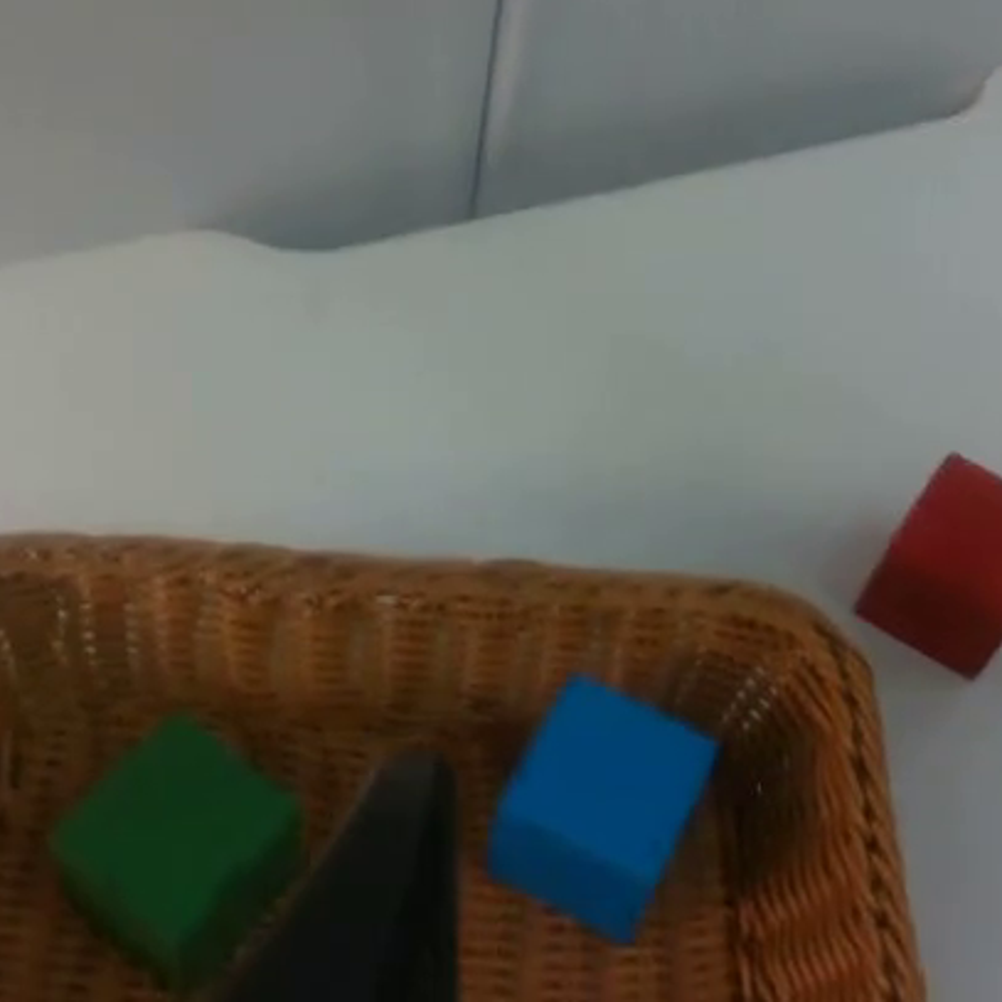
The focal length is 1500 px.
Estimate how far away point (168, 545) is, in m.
0.463
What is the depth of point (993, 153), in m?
0.739
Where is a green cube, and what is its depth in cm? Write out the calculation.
Position in the image: (173, 845)
Endpoints: (106, 930), (253, 767)
Span in pixels = √((253 − 106)² + (930 − 767)²) = 219 px
Physical span ≈ 5.9 cm
Distance = focal length × physical span ÷ span in pixels = 1500 × 5.9 ÷ 219 = 40.4 cm
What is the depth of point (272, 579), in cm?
46.0
